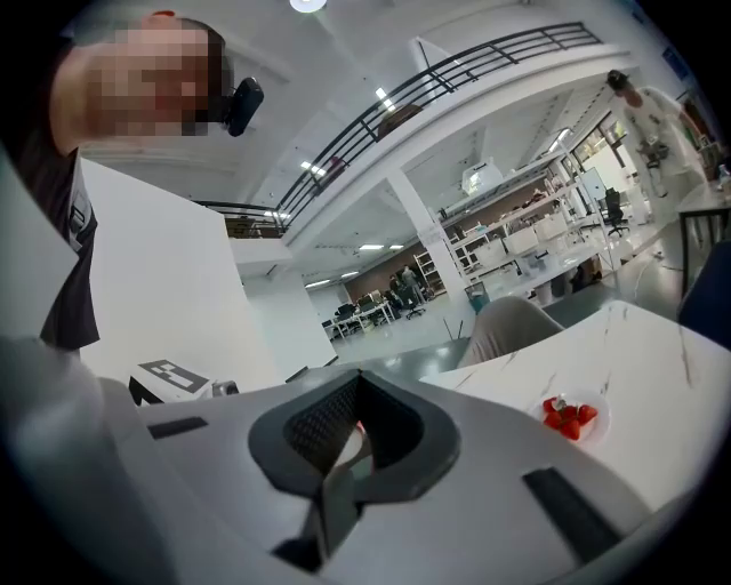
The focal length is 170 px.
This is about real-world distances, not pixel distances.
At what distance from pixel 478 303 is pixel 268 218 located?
4403 millimetres

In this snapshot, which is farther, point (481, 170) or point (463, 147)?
point (463, 147)

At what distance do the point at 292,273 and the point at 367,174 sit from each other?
353.8cm

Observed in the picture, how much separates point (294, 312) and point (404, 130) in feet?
14.428

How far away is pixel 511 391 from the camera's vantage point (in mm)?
281

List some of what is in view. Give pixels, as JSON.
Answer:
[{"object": "strawberry", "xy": [570, 415]}]

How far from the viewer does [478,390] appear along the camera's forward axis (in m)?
0.347

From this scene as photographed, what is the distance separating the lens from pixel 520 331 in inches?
22.53

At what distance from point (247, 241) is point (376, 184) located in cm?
233.5

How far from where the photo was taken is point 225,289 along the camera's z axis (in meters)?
0.876

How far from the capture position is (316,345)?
4.456 metres

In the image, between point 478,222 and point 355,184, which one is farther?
point 478,222

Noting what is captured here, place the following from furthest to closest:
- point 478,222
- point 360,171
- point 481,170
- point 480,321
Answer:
point 478,222 → point 360,171 → point 481,170 → point 480,321

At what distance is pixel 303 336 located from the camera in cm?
425.5

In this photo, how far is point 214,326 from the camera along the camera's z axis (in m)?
0.737

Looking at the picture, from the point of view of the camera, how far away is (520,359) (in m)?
0.348

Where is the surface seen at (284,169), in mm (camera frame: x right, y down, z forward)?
(-2380, -3563, 4272)

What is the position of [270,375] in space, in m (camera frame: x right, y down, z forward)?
(-0.565, 0.516, 0.891)
